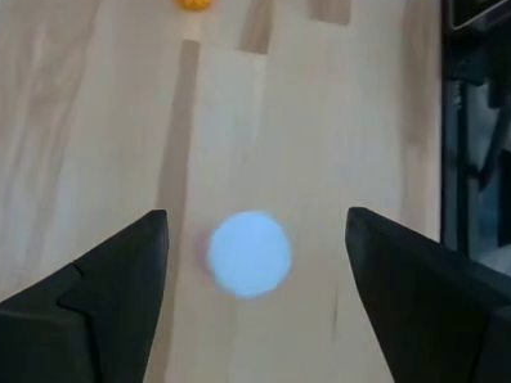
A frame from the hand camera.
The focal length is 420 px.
Q: So if I just push forward from here, do I pass within 1.6 inches of the pink bottle? Return a boolean.
A: true
Q: How deep is the pink bottle relative to the fingertips, in the gripper's pointing direction?
A: 0.6 inches
